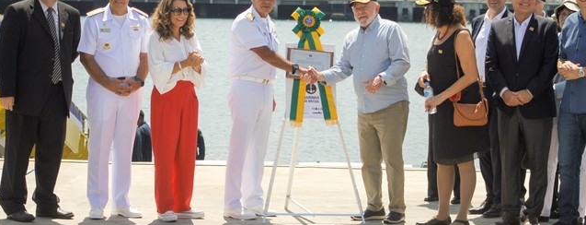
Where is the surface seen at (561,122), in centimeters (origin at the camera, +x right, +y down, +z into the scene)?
(182, 7, 808)

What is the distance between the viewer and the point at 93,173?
8.61m

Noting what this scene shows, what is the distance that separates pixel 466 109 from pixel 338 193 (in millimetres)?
2212

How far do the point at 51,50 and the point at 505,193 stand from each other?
331 centimetres

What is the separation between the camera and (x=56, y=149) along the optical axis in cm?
848

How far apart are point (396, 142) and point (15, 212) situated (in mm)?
2721

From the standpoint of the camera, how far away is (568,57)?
316 inches

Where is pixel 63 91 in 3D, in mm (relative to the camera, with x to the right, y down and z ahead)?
(-1630, -147, 8448)

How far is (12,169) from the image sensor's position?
835cm

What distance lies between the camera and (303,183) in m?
10.4

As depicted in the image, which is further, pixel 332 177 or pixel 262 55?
pixel 332 177

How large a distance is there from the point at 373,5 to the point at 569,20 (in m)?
1.39

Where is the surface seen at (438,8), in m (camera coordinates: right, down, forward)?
(0.97, -0.69, 7.95)

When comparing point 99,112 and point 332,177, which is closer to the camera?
point 99,112

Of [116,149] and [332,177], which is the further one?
[332,177]

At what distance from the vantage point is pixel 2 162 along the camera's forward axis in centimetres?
1097

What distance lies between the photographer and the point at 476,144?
8.05 meters

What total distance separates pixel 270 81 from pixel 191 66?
0.63m

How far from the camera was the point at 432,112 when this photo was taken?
8.11 meters

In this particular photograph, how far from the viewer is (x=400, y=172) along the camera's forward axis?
8.59 meters

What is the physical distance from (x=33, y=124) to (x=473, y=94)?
10.0 ft
